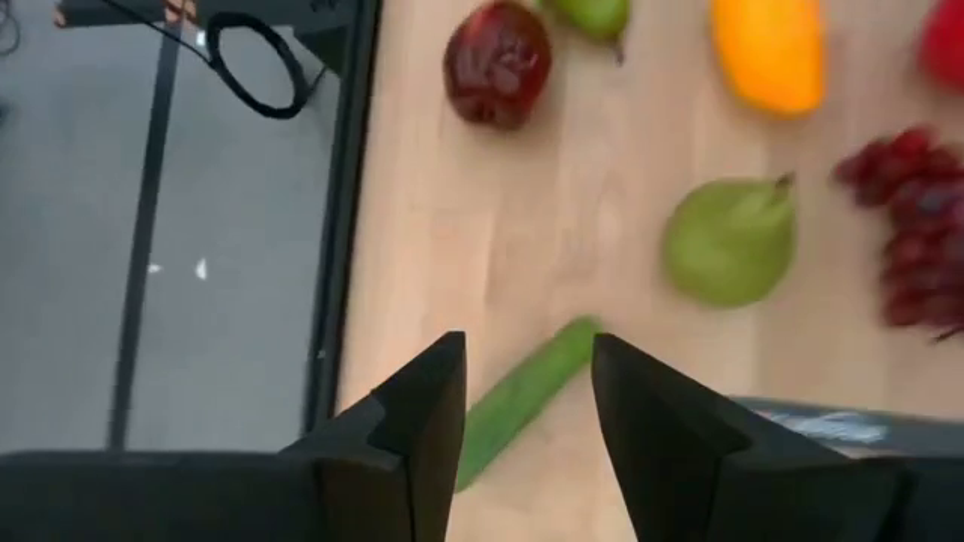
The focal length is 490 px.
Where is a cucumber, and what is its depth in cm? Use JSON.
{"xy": [523, 392], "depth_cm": 32.4}
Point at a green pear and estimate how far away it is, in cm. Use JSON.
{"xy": [731, 228], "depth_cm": 26.2}
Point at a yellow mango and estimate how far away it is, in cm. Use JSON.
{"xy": [768, 30], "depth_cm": 29.5}
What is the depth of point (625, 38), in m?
0.362
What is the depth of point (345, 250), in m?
0.384
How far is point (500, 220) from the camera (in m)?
0.370
